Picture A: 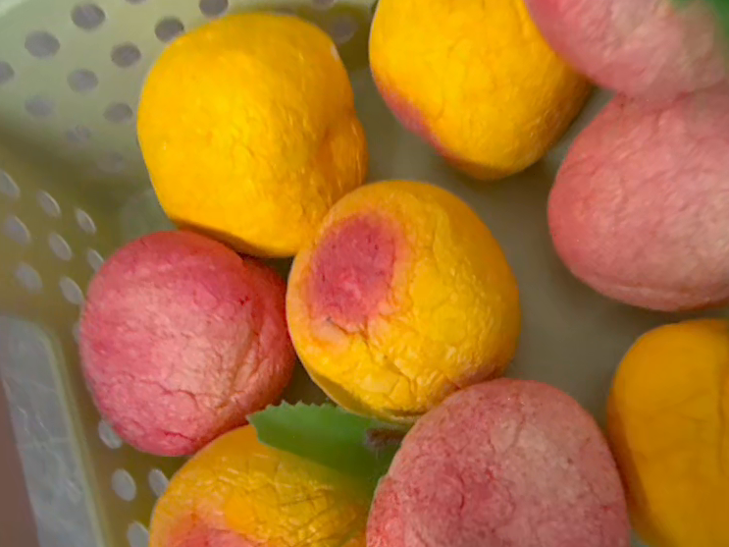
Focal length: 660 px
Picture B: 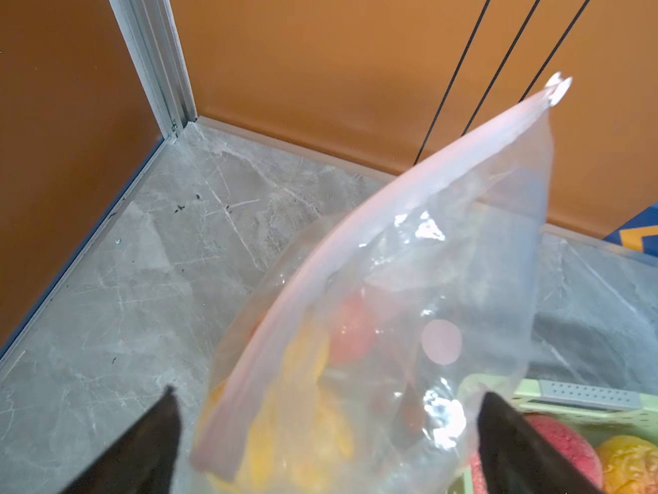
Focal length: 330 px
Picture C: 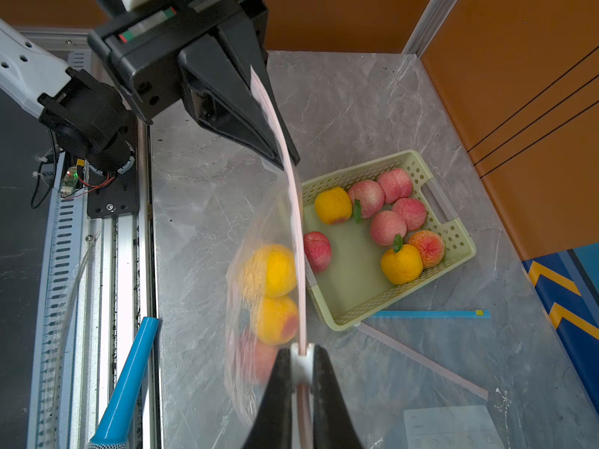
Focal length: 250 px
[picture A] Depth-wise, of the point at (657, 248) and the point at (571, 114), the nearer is the point at (657, 248).
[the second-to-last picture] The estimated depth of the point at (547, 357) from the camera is 34.9 cm.
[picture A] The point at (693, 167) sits 14.2 cm from the camera.
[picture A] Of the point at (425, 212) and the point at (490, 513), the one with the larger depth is the point at (425, 212).
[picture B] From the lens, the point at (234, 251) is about 36.5 cm away.
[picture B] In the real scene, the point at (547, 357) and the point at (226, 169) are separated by 40.9 cm, point to point.
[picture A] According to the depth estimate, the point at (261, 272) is 19.4 cm from the camera.
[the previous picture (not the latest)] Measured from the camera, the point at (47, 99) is 29.5 cm away.
